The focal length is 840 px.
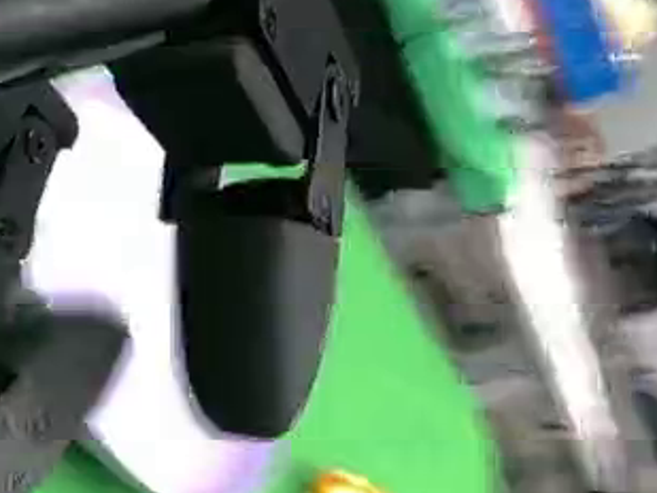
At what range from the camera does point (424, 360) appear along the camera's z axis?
793mm

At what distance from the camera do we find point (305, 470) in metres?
0.479

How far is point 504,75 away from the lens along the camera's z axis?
107.2cm

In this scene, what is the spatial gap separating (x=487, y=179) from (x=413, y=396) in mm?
350

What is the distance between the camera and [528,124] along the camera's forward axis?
3.661ft

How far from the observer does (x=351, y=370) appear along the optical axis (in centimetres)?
60.3

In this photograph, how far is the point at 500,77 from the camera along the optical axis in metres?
1.072

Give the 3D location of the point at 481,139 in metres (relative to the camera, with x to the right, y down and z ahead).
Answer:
(0.171, -0.123, 0.976)

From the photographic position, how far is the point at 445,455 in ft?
2.478

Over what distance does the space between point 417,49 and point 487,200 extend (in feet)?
0.642

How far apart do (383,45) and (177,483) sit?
0.694 metres

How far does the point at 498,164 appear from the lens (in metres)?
0.997

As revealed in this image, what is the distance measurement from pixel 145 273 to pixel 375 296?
356mm

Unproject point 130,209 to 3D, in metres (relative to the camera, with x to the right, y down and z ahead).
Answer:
(-0.092, -0.017, 0.384)

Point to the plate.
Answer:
(149,460)
